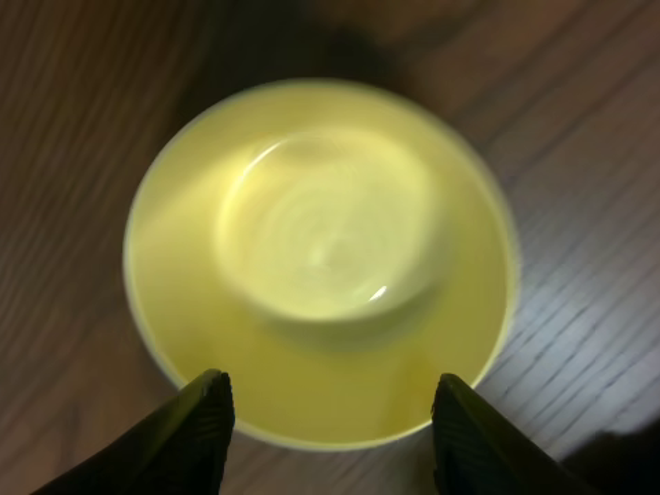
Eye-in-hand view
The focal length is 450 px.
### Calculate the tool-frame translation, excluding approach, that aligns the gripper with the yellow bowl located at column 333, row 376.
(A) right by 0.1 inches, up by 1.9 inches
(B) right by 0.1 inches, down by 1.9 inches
B

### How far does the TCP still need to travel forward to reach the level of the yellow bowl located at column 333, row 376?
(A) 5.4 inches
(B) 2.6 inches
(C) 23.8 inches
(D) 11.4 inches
B

